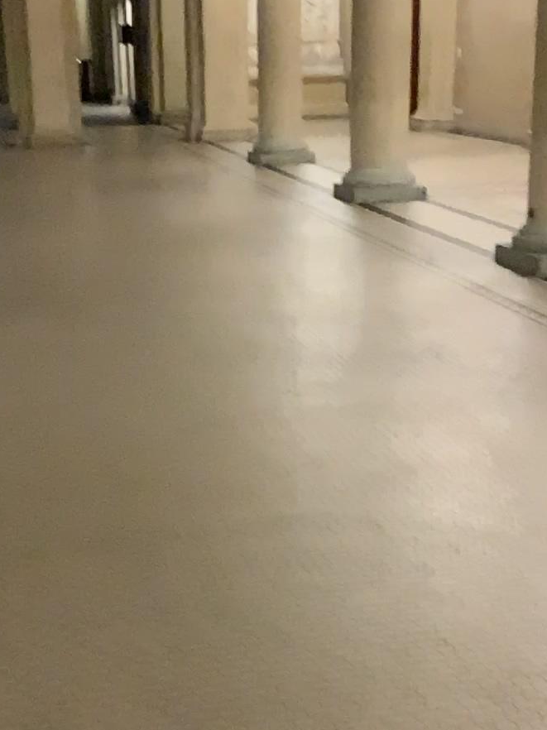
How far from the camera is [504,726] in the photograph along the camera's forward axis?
288 centimetres

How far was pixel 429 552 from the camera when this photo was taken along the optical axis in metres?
3.88

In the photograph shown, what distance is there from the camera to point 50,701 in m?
3.01

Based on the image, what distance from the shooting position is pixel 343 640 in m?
3.32

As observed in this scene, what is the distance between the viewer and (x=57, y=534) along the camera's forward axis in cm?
406

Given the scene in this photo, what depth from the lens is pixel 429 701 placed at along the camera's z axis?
2993 mm

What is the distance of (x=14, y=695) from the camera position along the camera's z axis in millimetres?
3036
